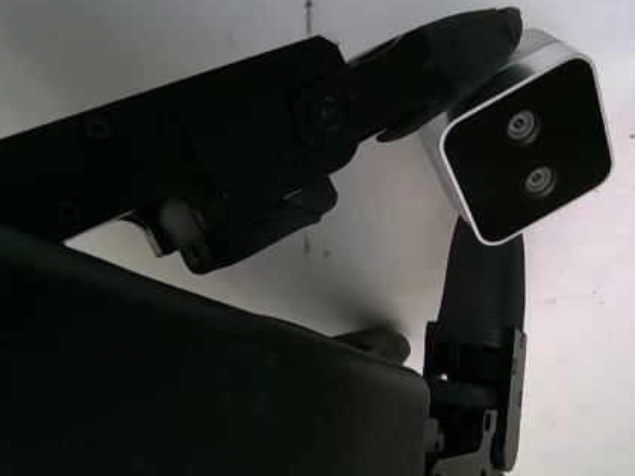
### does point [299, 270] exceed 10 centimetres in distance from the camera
yes

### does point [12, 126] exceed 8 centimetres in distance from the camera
yes

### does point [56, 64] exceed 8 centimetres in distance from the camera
yes

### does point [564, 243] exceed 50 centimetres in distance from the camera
no

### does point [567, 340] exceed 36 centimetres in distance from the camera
no

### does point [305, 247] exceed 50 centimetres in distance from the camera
no

